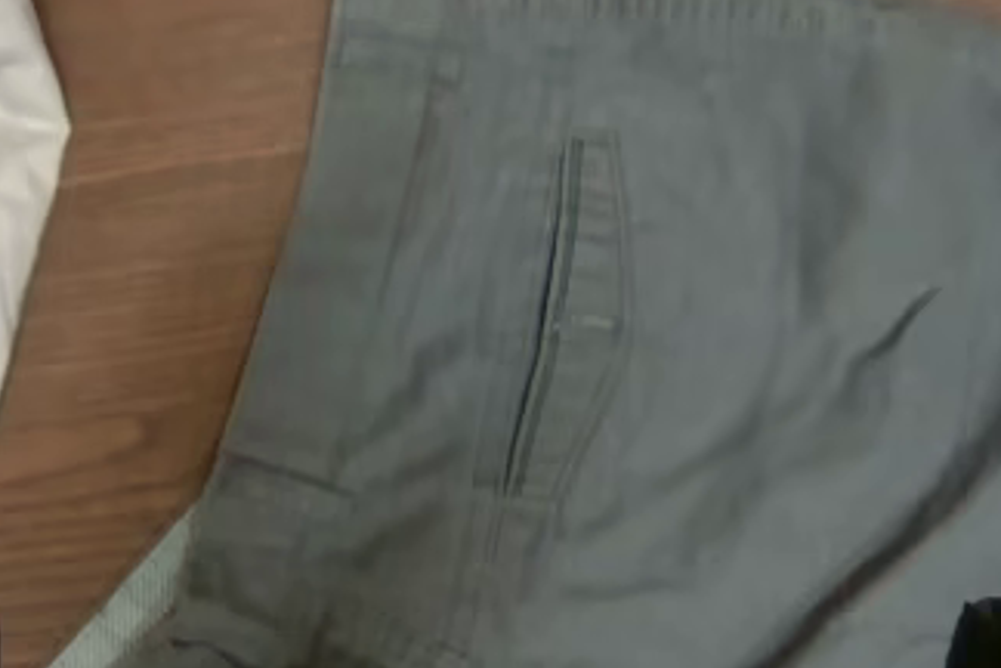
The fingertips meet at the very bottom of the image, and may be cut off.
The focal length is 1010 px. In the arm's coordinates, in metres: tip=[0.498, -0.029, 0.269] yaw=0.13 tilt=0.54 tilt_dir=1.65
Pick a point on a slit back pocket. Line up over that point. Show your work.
Slit back pocket: at (585, 282)
Going straight down, the gripper lands at: (449, 438)
Gap right in the picture ≈ 0.050 m
Gap up in the picture ≈ 0.057 m
Picture right, in the arm's axes = (cos(yaw), sin(yaw)) = (cos(0.13), sin(0.13)) = (0.992, 0.130)
Picture up, in the arm's axes = (-sin(yaw), cos(yaw)) = (-0.130, 0.992)
Move = gap right · picture right + gap up · picture up = 0.050 · (0.992, 0.130) + 0.057 · (-0.130, 0.992) = (0.042, 0.063) m
Target = tip + move = (0.498, -0.029) + (0.042, 0.063) = (0.540, 0.034) m
Length of the move = √(0.042² + 0.063²) = 0.076 m
Lined up before the move (within 0.02 m)? 0.076 ≥ 0.02, so no
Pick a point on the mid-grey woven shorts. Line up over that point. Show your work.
Mid-grey woven shorts: at (826, 320)
Going straight down, the gripper lands at: (449, 438)
Gap right in the picture ≈ 0.139 m
Gap up in the picture ≈ 0.044 m
Picture right, in the arm's axes = (cos(yaw), sin(yaw)) = (cos(0.13), sin(0.13)) = (0.992, 0.130)
Picture up, in the arm's axes = (-sin(yaw), cos(yaw)) = (-0.130, 0.992)
Move = gap right · picture right + gap up · picture up = 0.139 · (0.992, 0.130) + 0.044 · (-0.130, 0.992) = (0.132, 0.062) m
Target = tip + move = (0.498, -0.029) + (0.132, 0.062) = (0.630, 0.033) m
Length of the move = √(0.132² + 0.062²) = 0.146 m
Lined up before the move (within 0.02 m)? 0.146 ≥ 0.02, so no
